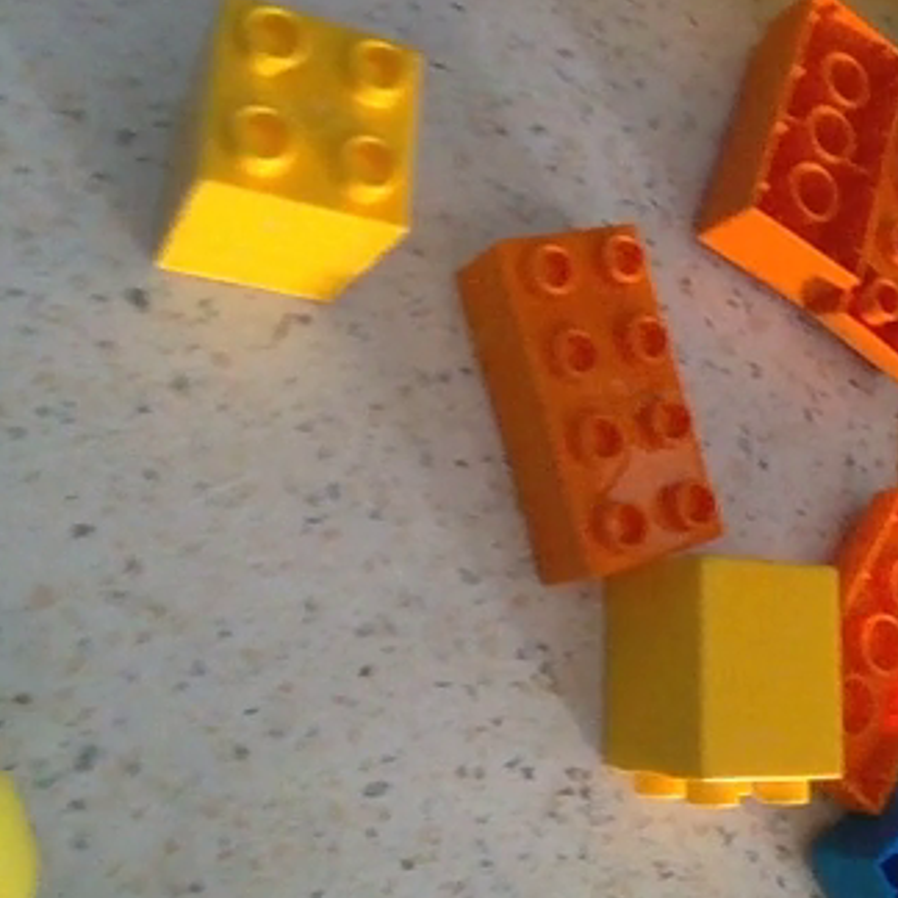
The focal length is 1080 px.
<question>A vertical partition drawn in the image halfway between the orange lego at (561, 306) and the yellow lego at (297, 139) splits the picture in two. Which part holds the orange lego at (561, 306): left or right?</question>
<answer>Right.</answer>
<question>With a horizontal ruler's zero at the left edge of the photo, which has the smaller reading, the yellow lego at (297, 139) or the orange lego at (561, 306)?</question>
<answer>The yellow lego.</answer>
<question>In pixel coordinates with the origin at the top-left and y increasing downward, which has the larger y value: the orange lego at (561, 306) or the yellow lego at (297, 139)?</question>
<answer>The orange lego.</answer>
<question>Reading the image line by line, starting at the top like a page of text, which of the yellow lego at (297, 139) or the orange lego at (561, 306) comes later?</question>
<answer>The orange lego.</answer>
